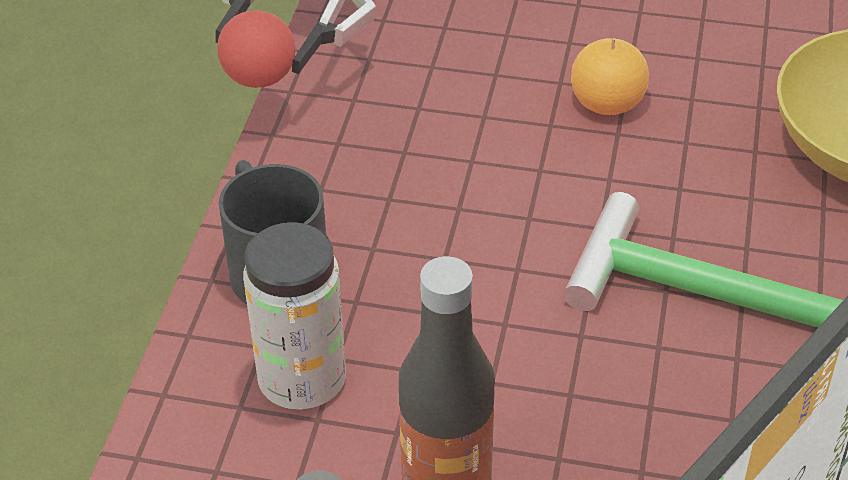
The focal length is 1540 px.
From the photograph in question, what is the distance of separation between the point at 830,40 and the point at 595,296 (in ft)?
1.14

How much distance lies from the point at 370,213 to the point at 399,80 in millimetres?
170

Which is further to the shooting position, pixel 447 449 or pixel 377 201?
pixel 377 201

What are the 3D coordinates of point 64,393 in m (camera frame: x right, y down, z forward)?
(-0.461, 0.197, 1.968)

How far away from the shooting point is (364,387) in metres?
1.12

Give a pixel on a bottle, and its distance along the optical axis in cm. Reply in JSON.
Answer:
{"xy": [446, 384], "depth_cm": 92.2}

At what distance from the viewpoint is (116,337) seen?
6.671ft

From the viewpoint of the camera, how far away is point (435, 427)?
0.94 meters

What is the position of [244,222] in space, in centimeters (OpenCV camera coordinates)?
(-14.0, -1.4, 119.9)

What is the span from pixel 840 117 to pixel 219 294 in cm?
55.3

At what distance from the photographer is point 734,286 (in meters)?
1.16

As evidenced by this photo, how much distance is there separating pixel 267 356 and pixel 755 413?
0.58 meters

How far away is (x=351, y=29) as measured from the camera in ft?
4.25

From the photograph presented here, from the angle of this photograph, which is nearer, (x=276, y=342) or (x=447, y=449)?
(x=447, y=449)

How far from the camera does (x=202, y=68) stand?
95.48 inches

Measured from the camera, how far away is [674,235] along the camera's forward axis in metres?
1.23

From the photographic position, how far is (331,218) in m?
1.25

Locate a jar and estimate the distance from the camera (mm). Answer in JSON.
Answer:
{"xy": [295, 315], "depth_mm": 1032}

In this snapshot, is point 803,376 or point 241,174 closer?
point 803,376
